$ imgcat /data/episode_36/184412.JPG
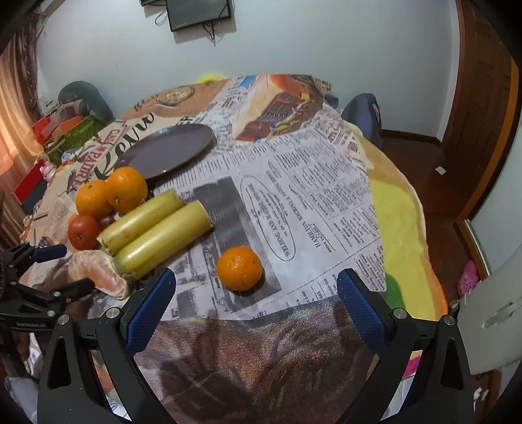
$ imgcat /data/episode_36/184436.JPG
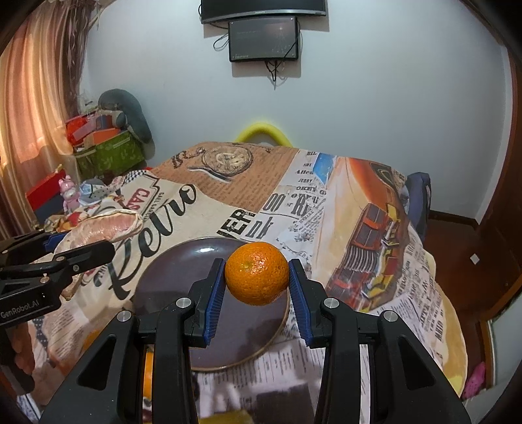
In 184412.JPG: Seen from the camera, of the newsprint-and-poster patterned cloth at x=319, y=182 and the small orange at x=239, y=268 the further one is the newsprint-and-poster patterned cloth.
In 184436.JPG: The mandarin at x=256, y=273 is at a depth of 99 mm.
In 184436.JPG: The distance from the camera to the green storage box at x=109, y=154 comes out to 1099 mm.
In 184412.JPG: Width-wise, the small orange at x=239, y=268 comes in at 36 mm.
